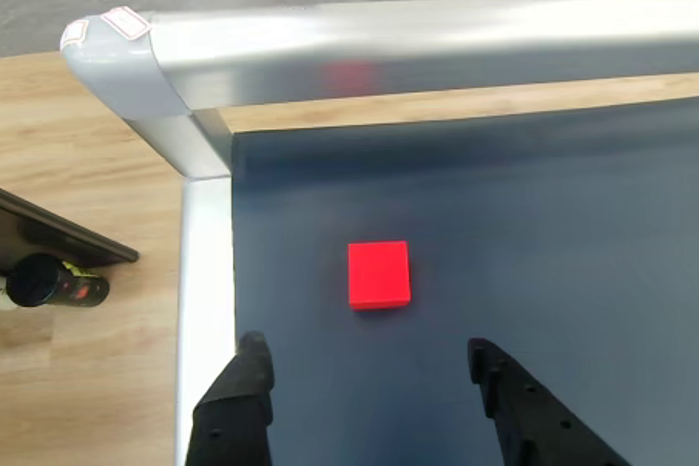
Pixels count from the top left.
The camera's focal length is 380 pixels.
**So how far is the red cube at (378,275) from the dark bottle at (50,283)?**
about 90.8 centimeters

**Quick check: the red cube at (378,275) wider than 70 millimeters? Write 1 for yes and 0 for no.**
0

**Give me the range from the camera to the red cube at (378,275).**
about 18.9 centimeters

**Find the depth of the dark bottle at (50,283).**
about 76.3 centimeters

